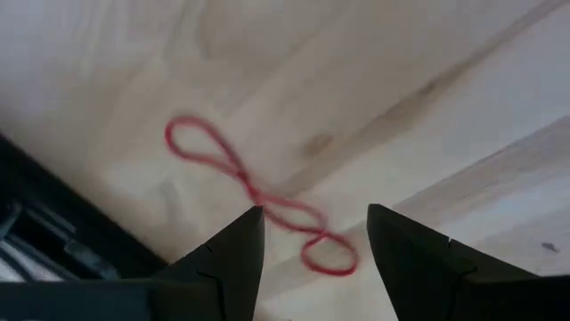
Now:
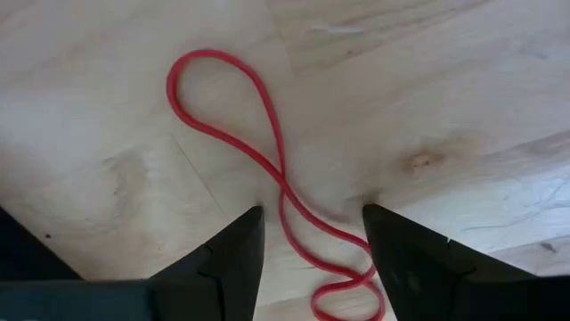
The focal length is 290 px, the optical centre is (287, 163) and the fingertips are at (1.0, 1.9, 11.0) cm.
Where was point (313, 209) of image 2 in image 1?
[273, 192]
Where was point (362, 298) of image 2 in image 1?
[334, 251]
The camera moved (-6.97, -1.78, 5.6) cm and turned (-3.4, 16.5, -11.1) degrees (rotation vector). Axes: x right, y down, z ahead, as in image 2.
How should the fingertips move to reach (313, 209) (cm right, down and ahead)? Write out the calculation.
Same point in image 1: (273, 192)
Lens distortion: small
Corrected for the turn = (273, 192) rotated by (3.4, -16.5, 11.1) degrees = (182, 164)
Disparity in x = 182 - 313 = -131 px
Pixels from centre = 182 - 287 = -105 px
Depth = (focal length * move right - pixels from centre * move ahead) / disparity = (290 * (-6.97) - (-105) * 5.6) / (-131) = (-2021.3 - (-588)) / (-131) = -1433.3 / (-131) = 10.9 cm
Right of the camera = (x - centre x) * depth / focal length = (313 - 287) * 10.9 / 290 = 1.0 cm
Down from the camera = (y - centre y) * depth / focal length = (209 - 163) * 10.9 / 290 = 1.7 cm
From the fingertips = (right, down, depth) - fingertips = (1.0, 1.7, 10.9) - (1.0, 1.9, 11.0) = (0.0, -0.2, -0.1) cm
Would closing now pinch that exact spot? yes
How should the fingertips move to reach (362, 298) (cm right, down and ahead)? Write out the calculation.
Same point in image 1: (334, 251)
Lens distortion: small
Corrected for the turn = (334, 251) rotated by (3.4, -16.5, 11.1) degrees = (234, 232)
Disparity in x = 234 - 362 = -128 px
Pixels from centre = 234 - 287 = -53 px
Depth = (focal length * move right - pixels from centre * move ahead) / disparity = (290 * (-6.97) - (-53) * 5.6) / (-128) = (-2021.3 - (-296.8)) / (-128) = -1724.5 / (-128) = 13.5 cm
Right of the camera = (x - centre x) * depth / focal length = (362 - 287) * 13.5 / 290 = 3.5 cm
Down from the camera = (y - centre y) * depth / focal length = (298 - 163) * 13.5 / 290 = 6.3 cm
From the fingertips = (right, down, depth) - fingertips = (3.5, 6.3, 13.5) - (1.0, 1.9, 11.0) = (2.5, 4.4, 2.5) cm
Would closing now pinch that exact spot? no
